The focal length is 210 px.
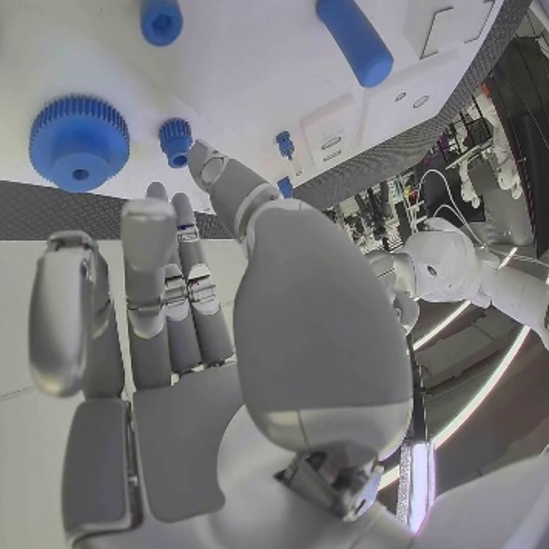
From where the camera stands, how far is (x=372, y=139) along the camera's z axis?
252 millimetres

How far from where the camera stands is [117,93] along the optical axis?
6.8cm

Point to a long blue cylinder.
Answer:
(353,34)

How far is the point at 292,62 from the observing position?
10.0cm

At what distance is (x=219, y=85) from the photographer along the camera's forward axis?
0.323 ft

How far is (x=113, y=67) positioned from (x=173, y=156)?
0.057 m

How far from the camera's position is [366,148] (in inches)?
10.95

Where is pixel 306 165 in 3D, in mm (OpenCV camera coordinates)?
(46, -117, 268)

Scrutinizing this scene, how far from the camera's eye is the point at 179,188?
188 mm

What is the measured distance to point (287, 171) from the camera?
0.263 metres

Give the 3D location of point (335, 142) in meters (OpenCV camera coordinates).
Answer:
(0.073, -0.117, 0.215)

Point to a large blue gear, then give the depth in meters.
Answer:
[80, 142], 0.066 meters

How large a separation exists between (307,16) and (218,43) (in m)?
0.047

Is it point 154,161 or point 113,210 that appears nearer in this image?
point 154,161

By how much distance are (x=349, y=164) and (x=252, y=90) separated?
27.7cm

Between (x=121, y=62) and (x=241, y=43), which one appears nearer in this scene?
(x=121, y=62)

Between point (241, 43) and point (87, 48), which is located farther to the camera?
point (241, 43)

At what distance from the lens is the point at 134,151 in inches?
4.46

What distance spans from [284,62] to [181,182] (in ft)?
0.432

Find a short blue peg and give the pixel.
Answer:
(161, 14)

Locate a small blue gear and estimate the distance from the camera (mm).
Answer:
(173,139), 107 mm
